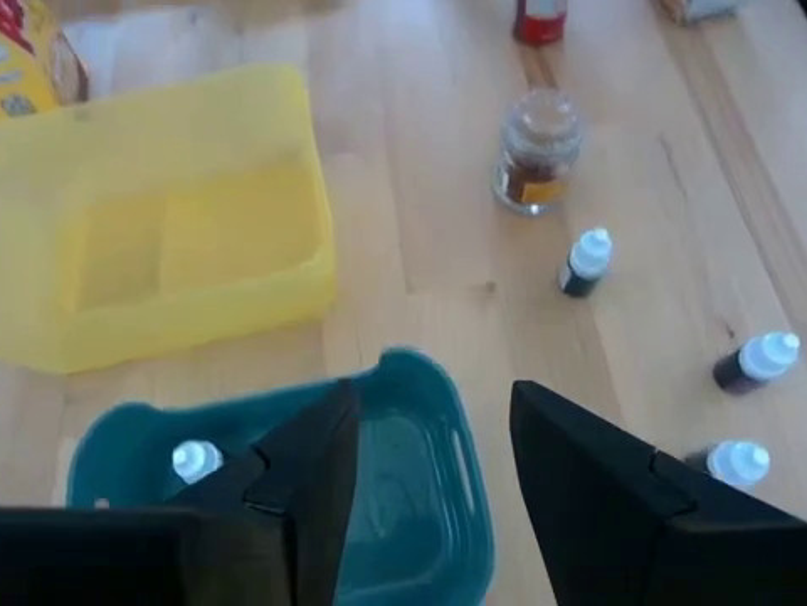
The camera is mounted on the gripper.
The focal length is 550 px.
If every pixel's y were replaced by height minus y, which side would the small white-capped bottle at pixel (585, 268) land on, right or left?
Right
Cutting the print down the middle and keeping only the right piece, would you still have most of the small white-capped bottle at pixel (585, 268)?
Yes
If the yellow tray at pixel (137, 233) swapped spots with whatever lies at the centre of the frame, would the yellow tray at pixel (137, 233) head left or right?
Right
